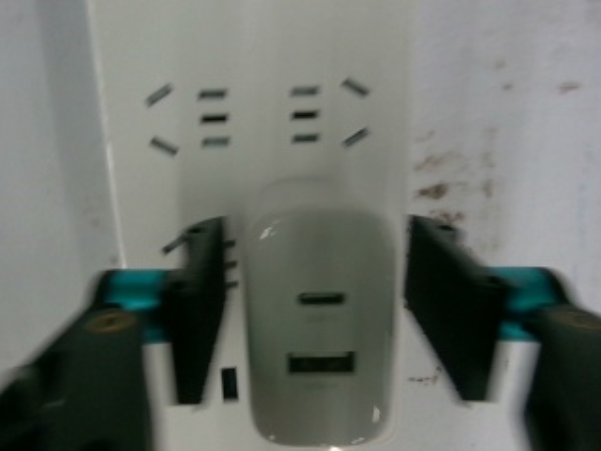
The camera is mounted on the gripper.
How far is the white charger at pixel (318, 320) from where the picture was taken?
Looks like 8.5 cm.

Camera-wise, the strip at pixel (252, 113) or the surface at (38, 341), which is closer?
The strip at pixel (252, 113), it seems.

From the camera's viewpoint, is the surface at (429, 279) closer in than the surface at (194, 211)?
Yes

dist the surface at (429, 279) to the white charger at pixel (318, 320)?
2.6 cm

